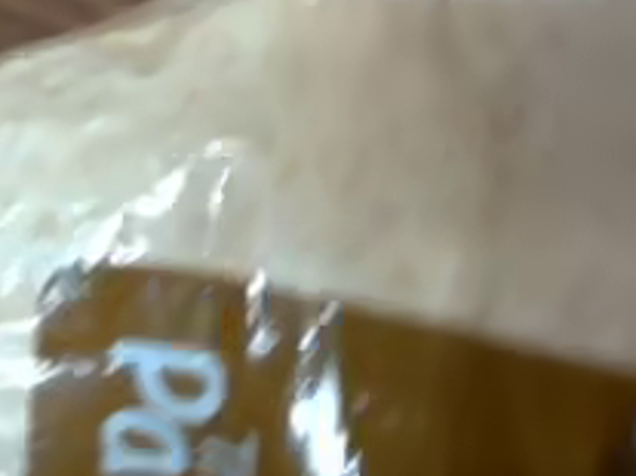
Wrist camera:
[request] how about the point at [173, 228], is it farther than 0.08 m from the camera
[reply] yes
[request] What's the camera's distance to the point at [616, 44] in metres?
[reply] 0.124
[request] Report the depth value at the point at [201, 10]. Answer in metres.
[reply] 0.135
[request] Is it more than 0.3 m from the camera to the point at [231, 198]?
[reply] no
[request] How much distance separates the camera from the point at [542, 84] in metres?
[reply] 0.126
[request] How far off is the point at [616, 44] from the point at [173, 228] in metres?
[reply] 0.056
[request] I need to know: is the point at [367, 53] over 0.2 m from the camera?
[reply] no
